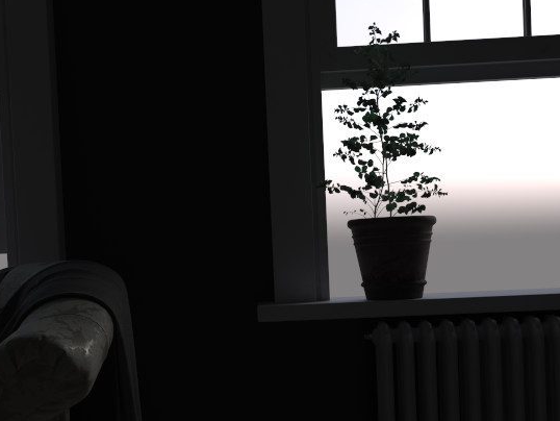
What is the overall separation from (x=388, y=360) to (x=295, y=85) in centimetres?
123

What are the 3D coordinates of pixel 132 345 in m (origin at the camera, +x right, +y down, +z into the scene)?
(-0.51, 0.46, 3.13)

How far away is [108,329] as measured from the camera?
107 inches

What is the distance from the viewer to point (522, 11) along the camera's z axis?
13.5ft

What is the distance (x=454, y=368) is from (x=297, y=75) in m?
1.40

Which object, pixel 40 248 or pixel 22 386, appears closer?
pixel 22 386

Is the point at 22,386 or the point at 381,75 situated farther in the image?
the point at 381,75

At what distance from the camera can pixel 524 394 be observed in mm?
3753

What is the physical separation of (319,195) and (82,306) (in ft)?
5.13

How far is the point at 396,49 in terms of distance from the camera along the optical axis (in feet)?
13.4

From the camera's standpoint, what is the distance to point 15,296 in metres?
3.13

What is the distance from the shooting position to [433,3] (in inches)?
162

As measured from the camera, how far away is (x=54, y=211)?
3.99 meters

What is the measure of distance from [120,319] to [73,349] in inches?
15.4

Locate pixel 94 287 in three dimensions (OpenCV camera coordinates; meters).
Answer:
(-0.58, 0.24, 2.87)

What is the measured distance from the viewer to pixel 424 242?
12.7 ft

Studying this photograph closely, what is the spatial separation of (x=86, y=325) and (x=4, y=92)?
5.85 ft

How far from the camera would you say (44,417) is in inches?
96.1

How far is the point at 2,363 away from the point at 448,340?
1.95 meters

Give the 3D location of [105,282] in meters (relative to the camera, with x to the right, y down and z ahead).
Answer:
(-0.57, 0.23, 2.96)
